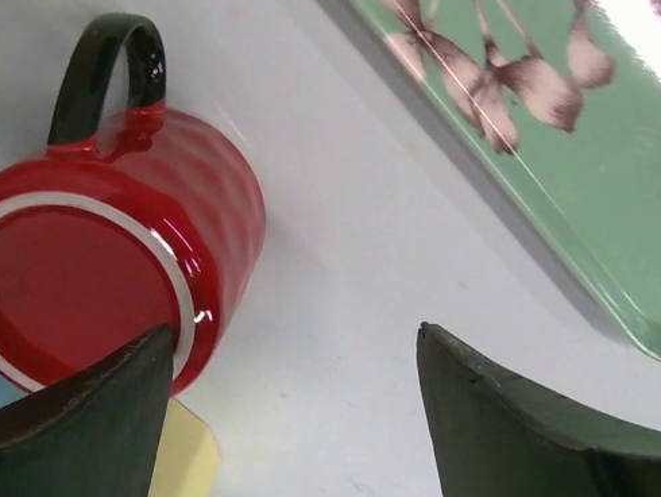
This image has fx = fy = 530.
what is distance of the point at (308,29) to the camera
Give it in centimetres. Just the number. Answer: 20
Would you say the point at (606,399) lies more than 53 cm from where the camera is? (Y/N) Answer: N
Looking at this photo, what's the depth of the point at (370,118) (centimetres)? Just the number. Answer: 21
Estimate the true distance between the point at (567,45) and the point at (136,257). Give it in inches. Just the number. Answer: 7
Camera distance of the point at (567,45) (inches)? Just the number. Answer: 8
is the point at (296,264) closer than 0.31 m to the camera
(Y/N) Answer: Y
